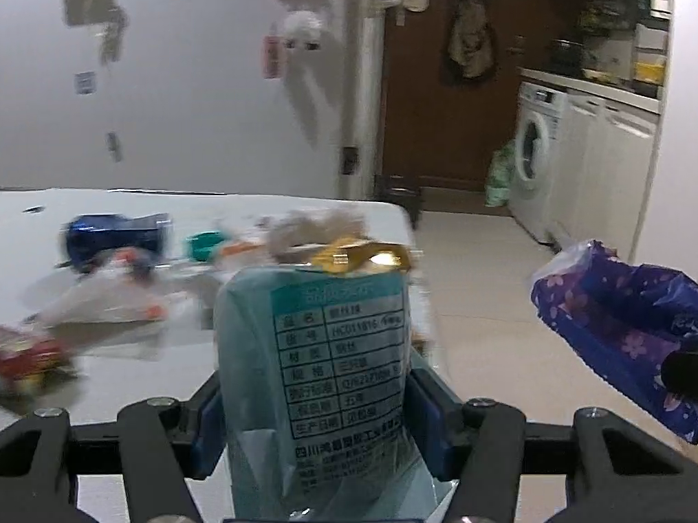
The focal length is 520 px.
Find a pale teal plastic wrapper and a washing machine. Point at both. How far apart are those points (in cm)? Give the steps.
Pale teal plastic wrapper: pixel (313, 349), depth ≈ 11.8 cm
Washing machine: pixel (542, 104), depth ≈ 249.7 cm
Gap across the image ≈ 146.5 cm
Depth gap = 249.7 − 11.8 = 237.9 cm
Distance = √(gap across the image² + depth gap²) = √(146.5² + 237.9²) = 279.4 cm
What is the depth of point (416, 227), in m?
2.744
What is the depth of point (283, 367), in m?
0.116
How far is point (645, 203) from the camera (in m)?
1.559
